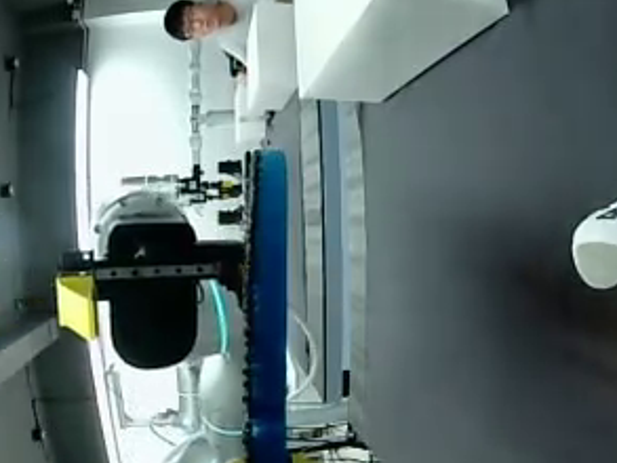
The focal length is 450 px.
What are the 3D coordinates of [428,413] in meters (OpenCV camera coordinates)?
(0.179, 0.258, 0.586)

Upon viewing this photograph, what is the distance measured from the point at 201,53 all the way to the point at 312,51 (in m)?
3.97

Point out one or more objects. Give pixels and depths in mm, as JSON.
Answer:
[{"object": "insole", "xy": [268, 348], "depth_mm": 81}]

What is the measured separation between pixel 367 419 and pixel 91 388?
4530 millimetres

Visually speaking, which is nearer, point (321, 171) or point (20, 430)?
point (321, 171)

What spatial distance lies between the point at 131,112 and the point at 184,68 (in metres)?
0.74

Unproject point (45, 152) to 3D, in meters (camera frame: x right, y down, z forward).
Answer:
(-2.848, -0.964, 4.209)

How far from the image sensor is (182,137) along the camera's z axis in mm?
4462

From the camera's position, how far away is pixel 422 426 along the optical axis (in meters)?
0.61

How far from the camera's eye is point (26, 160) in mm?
4163

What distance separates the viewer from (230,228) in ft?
14.10

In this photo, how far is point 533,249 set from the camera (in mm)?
384

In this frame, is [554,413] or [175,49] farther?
[175,49]

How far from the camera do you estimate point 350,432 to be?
2000 millimetres

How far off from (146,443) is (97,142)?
3.52 m

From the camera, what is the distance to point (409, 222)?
0.66 metres

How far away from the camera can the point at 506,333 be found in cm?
42.2

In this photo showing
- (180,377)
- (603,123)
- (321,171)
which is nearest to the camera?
(603,123)
